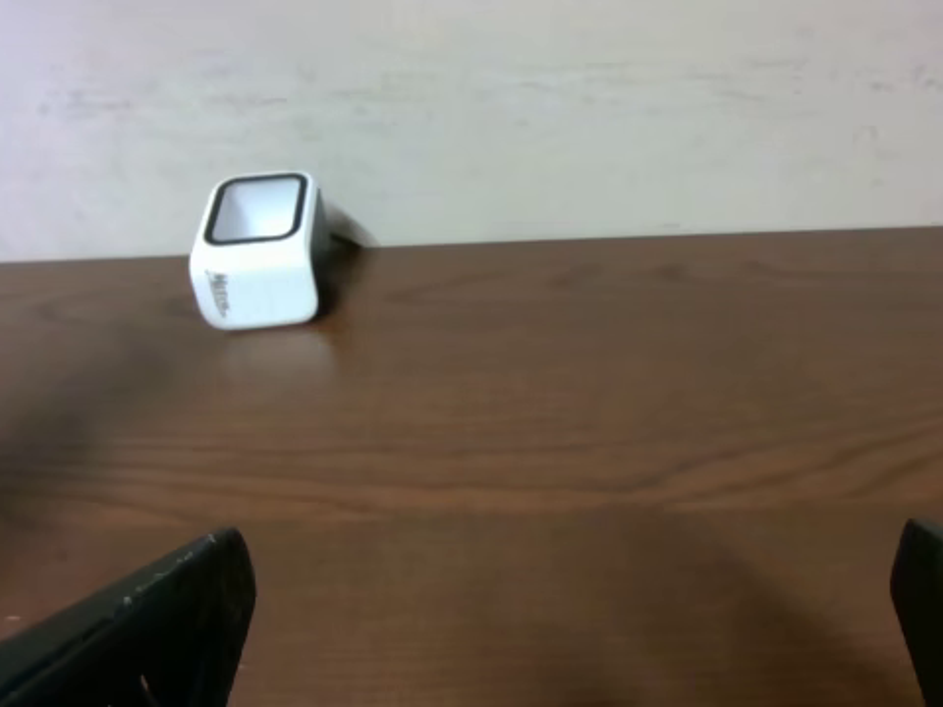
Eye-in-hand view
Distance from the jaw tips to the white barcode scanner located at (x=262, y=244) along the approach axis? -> 38.6 cm
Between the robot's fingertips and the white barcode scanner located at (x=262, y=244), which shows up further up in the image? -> the white barcode scanner located at (x=262, y=244)
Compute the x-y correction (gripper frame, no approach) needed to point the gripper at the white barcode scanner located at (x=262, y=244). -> left 22.6 cm, then down 5.2 cm
